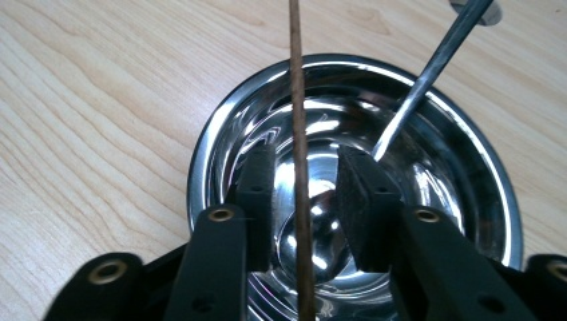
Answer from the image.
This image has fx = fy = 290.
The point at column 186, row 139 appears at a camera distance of 17 centimetres.
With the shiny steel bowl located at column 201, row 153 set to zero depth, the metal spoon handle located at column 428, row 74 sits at 2 centimetres.
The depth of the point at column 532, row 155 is 20 centimetres.
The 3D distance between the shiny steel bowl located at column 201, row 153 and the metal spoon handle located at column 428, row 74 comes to 11 centimetres.
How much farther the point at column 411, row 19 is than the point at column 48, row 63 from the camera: 6 centimetres.
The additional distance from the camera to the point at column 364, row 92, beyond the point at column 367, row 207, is 8 centimetres.
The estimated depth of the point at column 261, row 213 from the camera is 7 centimetres.
